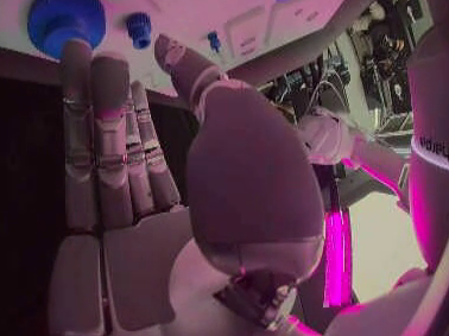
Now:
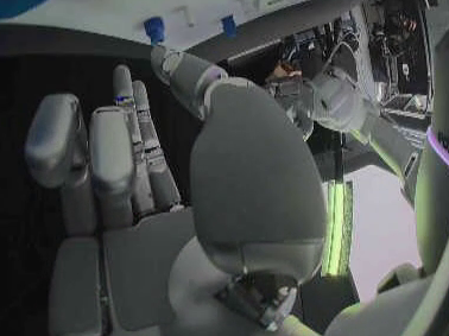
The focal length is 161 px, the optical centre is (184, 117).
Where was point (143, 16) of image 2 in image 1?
[143, 69]
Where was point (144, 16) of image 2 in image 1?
[143, 69]
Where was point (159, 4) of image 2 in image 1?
[155, 61]
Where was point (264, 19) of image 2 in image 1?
[245, 67]
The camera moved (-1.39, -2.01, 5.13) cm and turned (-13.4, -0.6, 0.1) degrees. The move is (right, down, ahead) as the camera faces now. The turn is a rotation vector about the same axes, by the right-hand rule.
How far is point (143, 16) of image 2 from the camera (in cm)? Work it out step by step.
Match in image 1: (143, 69)
Lens distortion: too large to triangulate
Depth by eye ≈ 15.2 cm
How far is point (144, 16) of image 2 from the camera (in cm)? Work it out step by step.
Match in image 1: (143, 69)
Lens distortion: too large to triangulate
Depth by eye ≈ 15.3 cm
